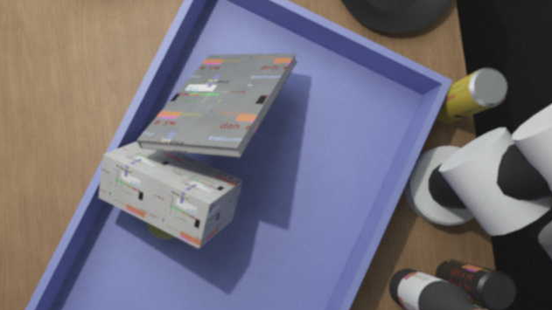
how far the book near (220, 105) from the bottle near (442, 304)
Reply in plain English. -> The estimated distance from the bottle near (442, 304) to the book near (220, 105) is 37.2 centimeters.
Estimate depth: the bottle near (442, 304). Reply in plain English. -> In camera coordinates, the bottle near (442, 304) has a depth of 57.3 centimeters.
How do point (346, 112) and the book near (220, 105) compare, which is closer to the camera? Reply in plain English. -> The nearer to the camera, of point (346, 112) and the book near (220, 105), is the book near (220, 105).
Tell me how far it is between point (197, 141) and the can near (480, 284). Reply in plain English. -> The Euclidean distance from point (197, 141) to the can near (480, 284) measures 40.7 centimeters.
